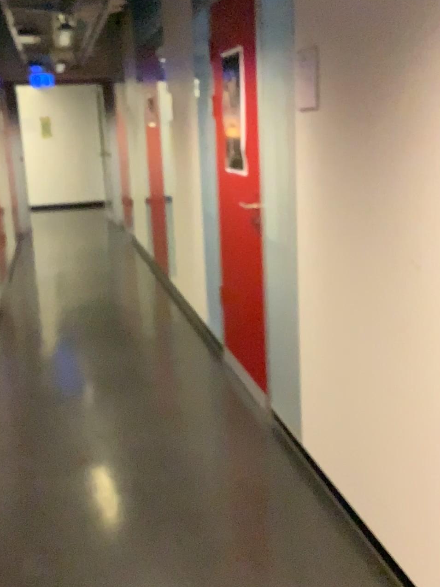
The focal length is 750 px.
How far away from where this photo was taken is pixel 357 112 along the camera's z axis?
92.1 inches

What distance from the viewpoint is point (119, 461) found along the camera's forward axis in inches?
132

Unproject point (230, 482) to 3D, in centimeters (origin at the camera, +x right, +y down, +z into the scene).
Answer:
(4, 79, 314)

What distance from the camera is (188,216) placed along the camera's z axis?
4815 millimetres

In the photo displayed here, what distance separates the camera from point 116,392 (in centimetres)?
419

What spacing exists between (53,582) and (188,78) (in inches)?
126

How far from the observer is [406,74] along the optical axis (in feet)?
6.54

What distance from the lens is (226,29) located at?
3964 mm

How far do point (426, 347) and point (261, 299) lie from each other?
5.64 ft

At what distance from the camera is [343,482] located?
9.02 feet

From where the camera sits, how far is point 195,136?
4.57 m

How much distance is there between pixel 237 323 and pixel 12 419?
130 cm

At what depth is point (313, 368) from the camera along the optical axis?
2.99 metres

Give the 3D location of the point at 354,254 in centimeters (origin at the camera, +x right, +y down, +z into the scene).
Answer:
(44, -13, 248)

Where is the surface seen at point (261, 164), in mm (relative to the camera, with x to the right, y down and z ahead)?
(191, -600, 3454)

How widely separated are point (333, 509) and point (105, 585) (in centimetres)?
91

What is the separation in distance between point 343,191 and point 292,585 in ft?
4.26
